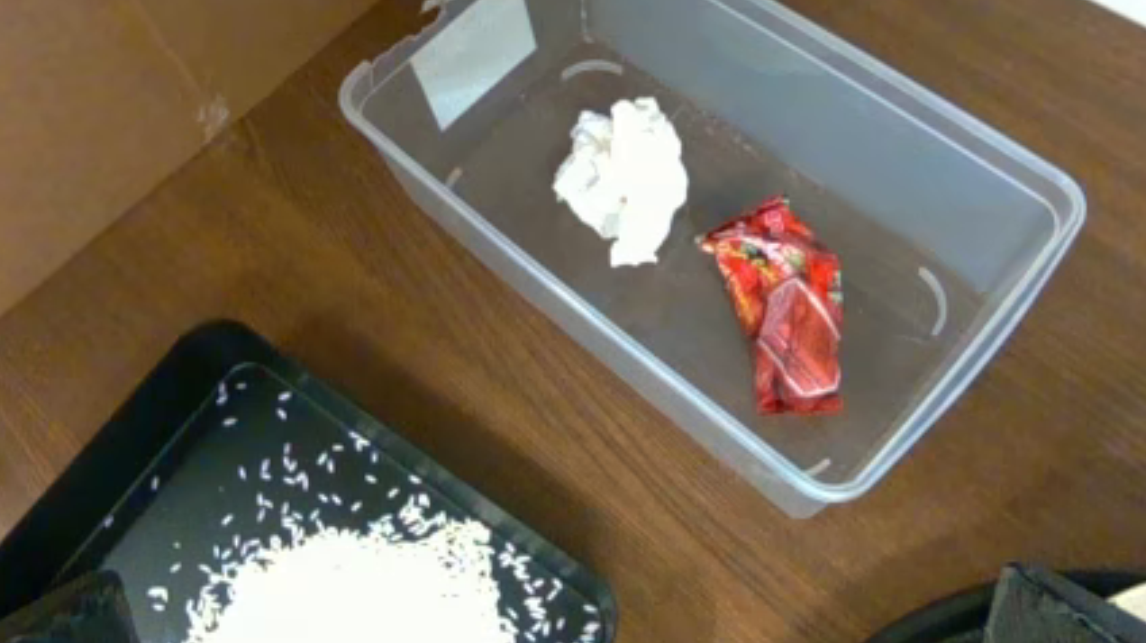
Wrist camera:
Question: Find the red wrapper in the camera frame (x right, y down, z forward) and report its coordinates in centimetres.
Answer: (10.5, -1.7, 44.9)

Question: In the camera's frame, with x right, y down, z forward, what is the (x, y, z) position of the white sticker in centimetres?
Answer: (-4.9, -15.0, 50.1)

